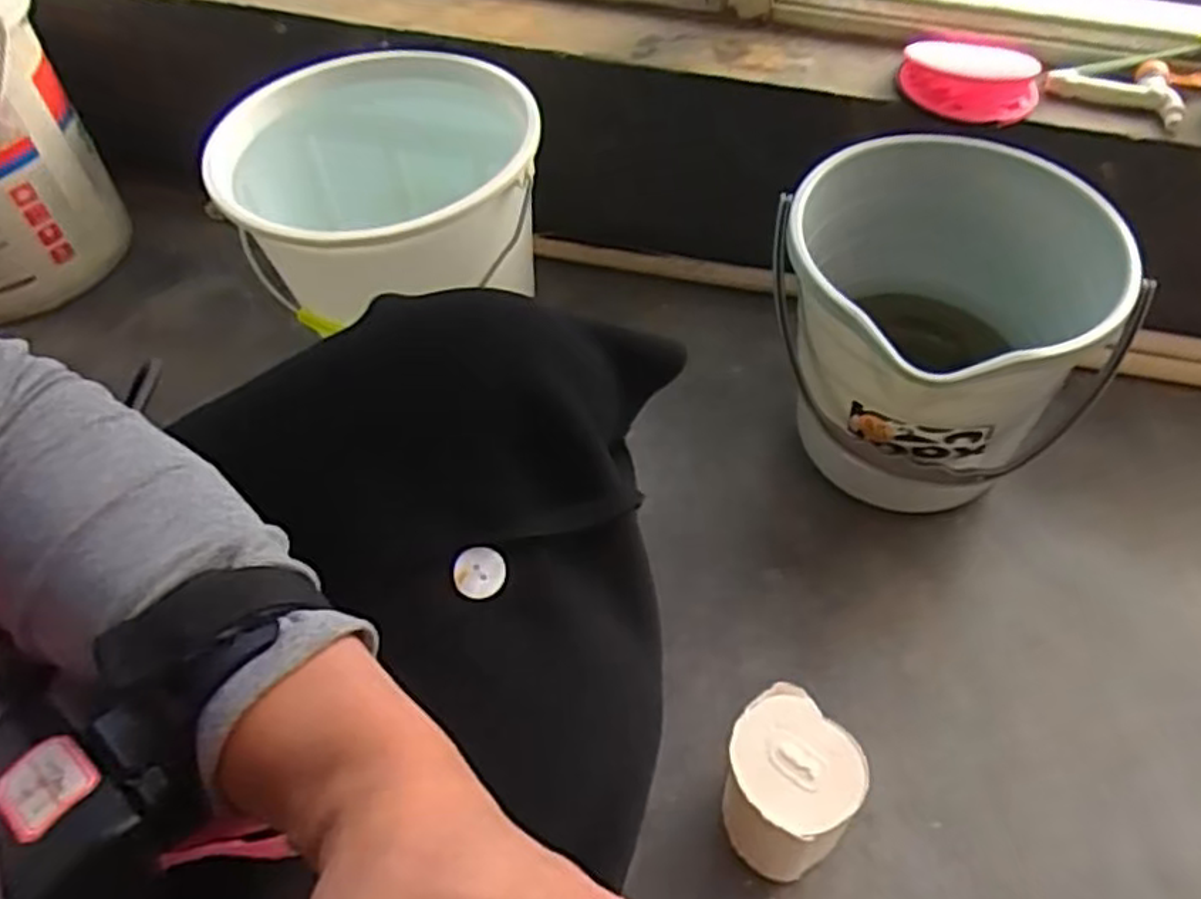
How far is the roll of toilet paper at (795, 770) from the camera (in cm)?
61.2
